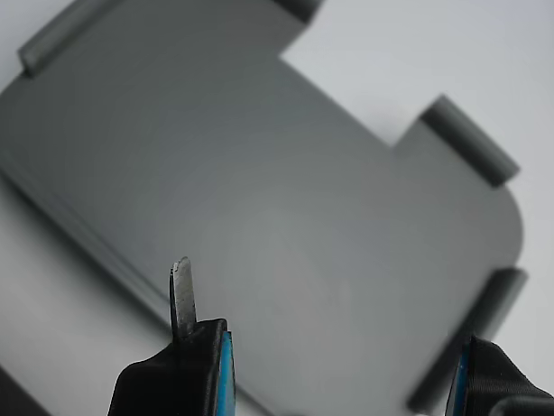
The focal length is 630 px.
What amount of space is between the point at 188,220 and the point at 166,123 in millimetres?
48

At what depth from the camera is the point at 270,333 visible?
0.880ft

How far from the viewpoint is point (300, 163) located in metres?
0.293

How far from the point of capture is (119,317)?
0.962 feet

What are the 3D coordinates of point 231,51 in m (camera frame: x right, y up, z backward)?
(-0.023, 0.078, -0.300)

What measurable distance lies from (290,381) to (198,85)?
0.144 meters

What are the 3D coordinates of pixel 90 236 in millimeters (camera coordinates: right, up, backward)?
(-83, -13, -266)

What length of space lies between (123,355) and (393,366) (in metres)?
0.130

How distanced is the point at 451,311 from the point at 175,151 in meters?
0.151

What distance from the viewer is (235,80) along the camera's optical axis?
0.974ft

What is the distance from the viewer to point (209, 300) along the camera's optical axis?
0.877ft

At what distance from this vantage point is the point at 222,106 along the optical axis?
0.961ft

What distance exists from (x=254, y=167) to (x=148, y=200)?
0.052 m

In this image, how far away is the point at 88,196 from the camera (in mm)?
270

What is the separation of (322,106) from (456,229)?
0.295 feet

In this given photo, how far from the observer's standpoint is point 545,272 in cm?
31.9

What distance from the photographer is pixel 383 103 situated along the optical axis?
31.5 cm

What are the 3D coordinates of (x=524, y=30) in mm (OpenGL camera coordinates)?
(161, 117, -359)
